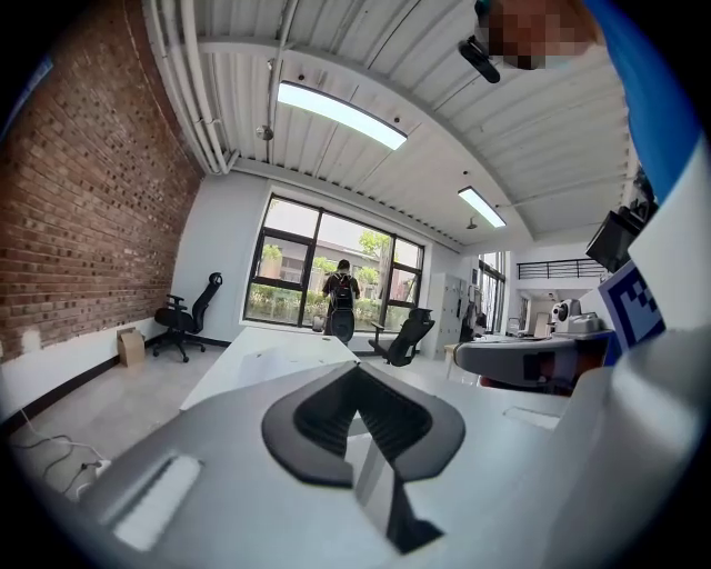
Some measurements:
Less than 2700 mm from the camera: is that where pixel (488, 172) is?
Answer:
Yes
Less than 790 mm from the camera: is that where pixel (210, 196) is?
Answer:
No
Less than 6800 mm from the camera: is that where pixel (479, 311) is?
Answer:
Yes
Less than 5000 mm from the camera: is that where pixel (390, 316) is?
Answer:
Yes
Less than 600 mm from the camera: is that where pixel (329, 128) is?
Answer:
No
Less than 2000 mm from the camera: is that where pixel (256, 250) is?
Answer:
No
